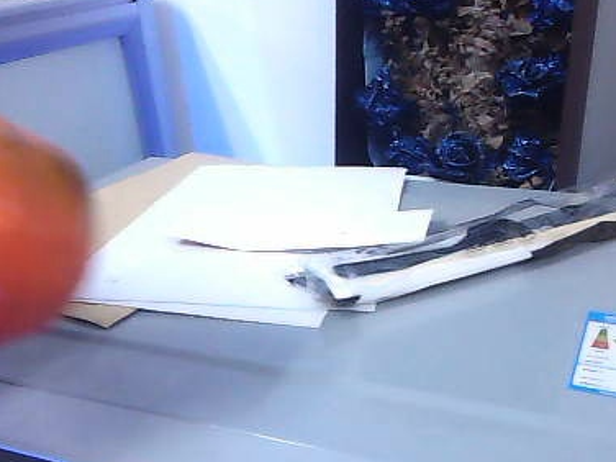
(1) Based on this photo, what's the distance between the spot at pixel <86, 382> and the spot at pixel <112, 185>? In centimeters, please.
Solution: 24.2 centimeters.
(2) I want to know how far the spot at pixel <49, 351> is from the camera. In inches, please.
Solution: 12.6 inches.
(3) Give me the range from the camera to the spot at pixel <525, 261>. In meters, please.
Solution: 0.369 meters.
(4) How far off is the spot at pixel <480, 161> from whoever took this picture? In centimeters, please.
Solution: 64.3 centimeters.
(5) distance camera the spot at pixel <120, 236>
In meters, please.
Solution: 0.428 meters.
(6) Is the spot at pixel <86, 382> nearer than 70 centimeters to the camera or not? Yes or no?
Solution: Yes.
